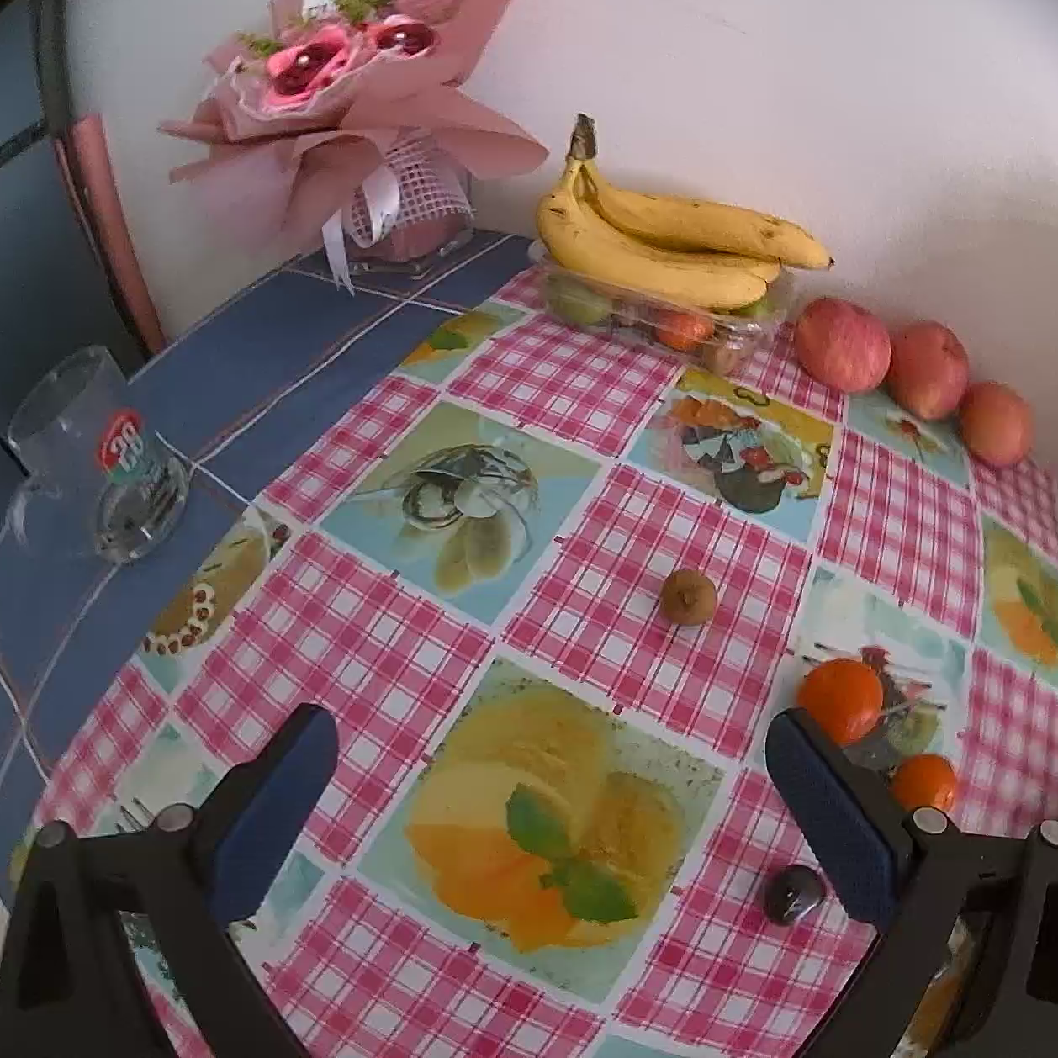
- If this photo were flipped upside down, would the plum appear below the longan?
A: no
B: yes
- A
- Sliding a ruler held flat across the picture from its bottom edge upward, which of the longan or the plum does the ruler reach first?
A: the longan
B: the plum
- B
